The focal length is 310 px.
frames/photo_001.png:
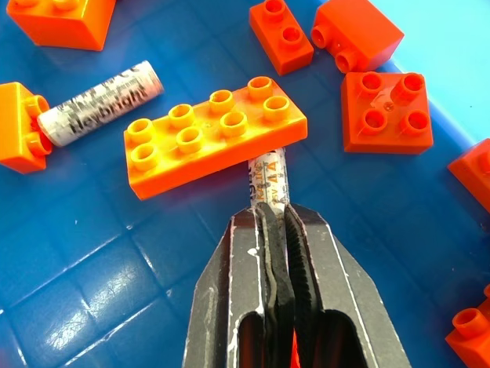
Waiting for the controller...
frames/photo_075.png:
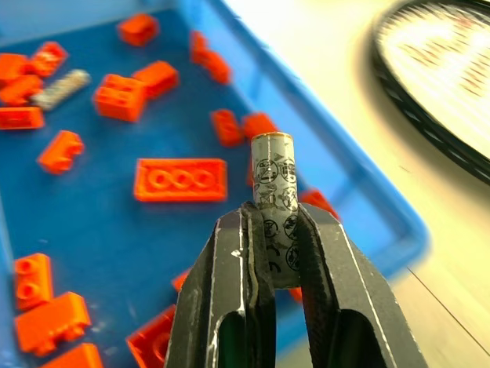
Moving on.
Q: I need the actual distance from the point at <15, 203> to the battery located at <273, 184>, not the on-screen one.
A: 199 mm.
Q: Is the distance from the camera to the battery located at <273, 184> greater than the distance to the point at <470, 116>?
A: No.
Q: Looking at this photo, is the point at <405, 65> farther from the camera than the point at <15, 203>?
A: Yes.
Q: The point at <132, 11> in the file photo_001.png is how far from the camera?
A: 139 mm.
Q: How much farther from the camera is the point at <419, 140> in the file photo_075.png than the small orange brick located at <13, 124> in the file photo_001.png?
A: 165 mm.
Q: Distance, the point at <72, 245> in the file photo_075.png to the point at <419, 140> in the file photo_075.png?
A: 288 mm.
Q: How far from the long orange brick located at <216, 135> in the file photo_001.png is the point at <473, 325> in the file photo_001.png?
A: 98 mm.
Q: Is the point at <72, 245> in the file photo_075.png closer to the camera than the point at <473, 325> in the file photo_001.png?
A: No.
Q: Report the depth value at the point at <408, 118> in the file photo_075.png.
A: 284 mm.
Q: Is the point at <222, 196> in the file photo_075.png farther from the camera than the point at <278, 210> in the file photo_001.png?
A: Yes.
